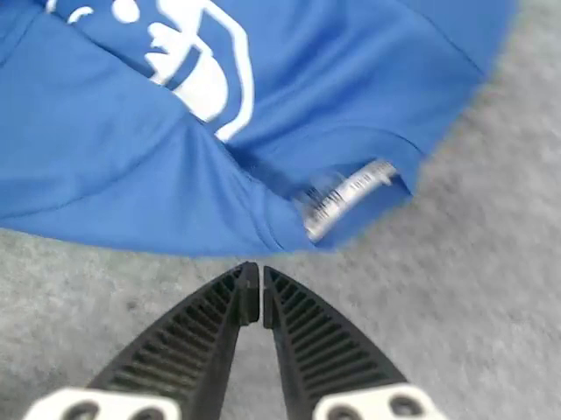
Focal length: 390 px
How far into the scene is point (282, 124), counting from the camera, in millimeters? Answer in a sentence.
Point (282, 124) lies at roughly 216 mm from the camera.
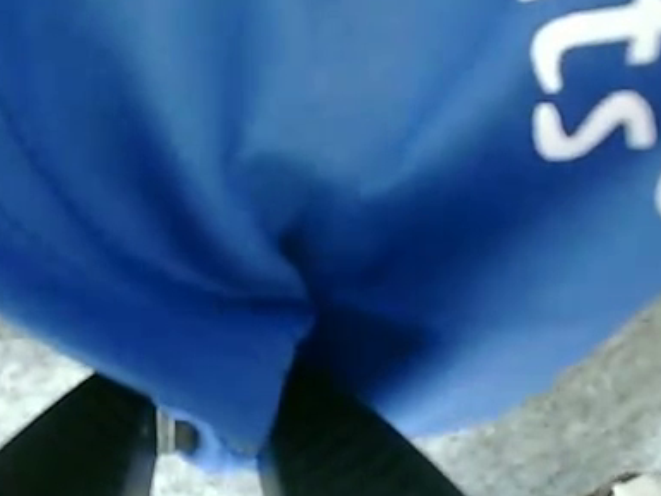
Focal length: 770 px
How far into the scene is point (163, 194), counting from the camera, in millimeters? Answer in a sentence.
Point (163, 194) lies at roughly 95 mm from the camera.
